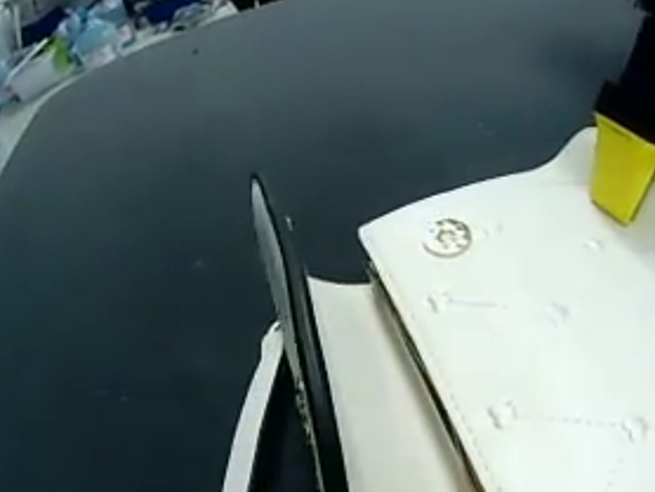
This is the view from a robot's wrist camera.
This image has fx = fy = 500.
Input: Tell me the depth offset from point 418,443 to point 69,15. Use cm.
Output: 327.2
Input: Tell me the depth offset from point 627,356 to point 97,36. Use cm.
Output: 303.8
Input: Tell me the depth offset from point 260,479 to point 408,24. Use cm.
Output: 28.5
Input: What's the distance to point 232,17 from the camera position? Use cm.
Output: 60.9
Input: Based on this photo, what's the distance between point 418,443 and point 232,17? Use cm.
Output: 61.2
Input: Please determine how far apart point 260,479 and point 69,15 are. Use cm.
Output: 437.3
